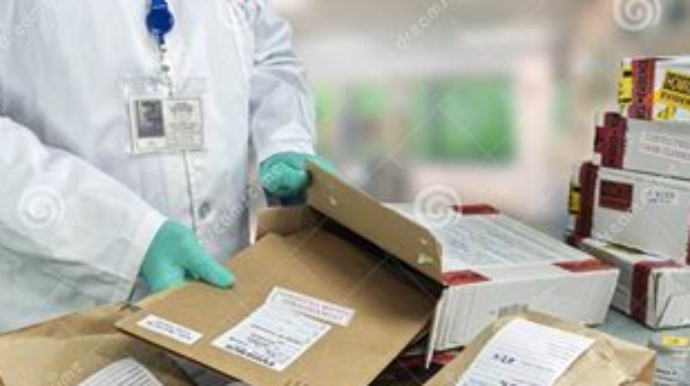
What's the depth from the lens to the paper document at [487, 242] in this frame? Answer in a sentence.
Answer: The paper document at [487, 242] appears at a camera distance of 1.577m.
